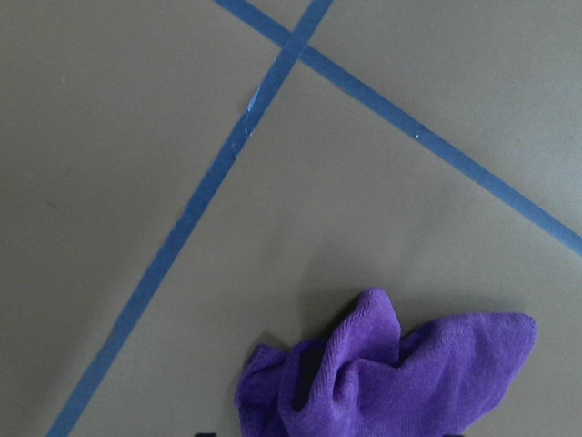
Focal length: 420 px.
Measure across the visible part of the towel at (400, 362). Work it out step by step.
True size ~ 15.9 cm
Edges: (248, 362), (524, 362)
Size in the image = 524 - 248 = 276 px
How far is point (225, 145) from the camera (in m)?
0.227
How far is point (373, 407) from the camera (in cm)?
21.2
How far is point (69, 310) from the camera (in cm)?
22.1
